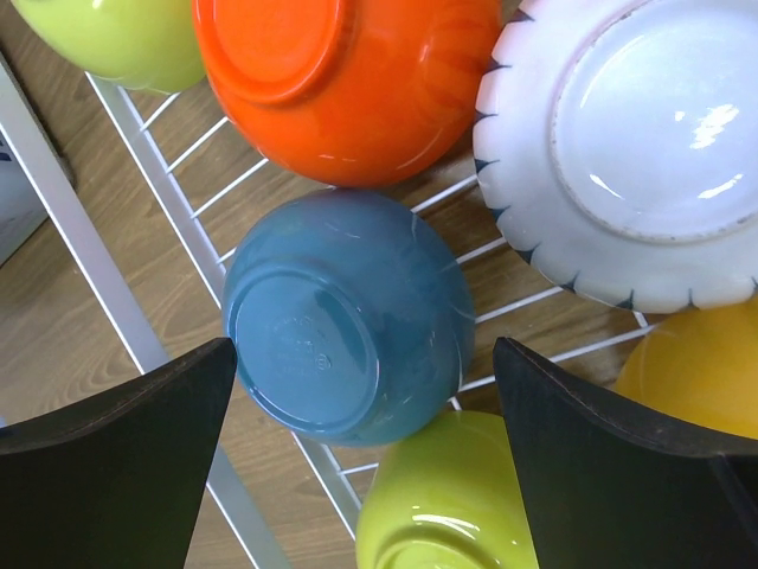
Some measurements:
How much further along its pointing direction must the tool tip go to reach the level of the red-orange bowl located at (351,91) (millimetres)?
51
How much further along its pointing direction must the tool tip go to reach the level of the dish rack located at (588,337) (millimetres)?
42
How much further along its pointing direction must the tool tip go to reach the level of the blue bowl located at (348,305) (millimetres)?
19
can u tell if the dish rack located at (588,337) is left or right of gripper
right
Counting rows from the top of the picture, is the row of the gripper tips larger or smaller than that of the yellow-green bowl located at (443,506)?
smaller
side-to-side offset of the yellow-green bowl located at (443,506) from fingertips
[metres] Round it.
right: 0.03
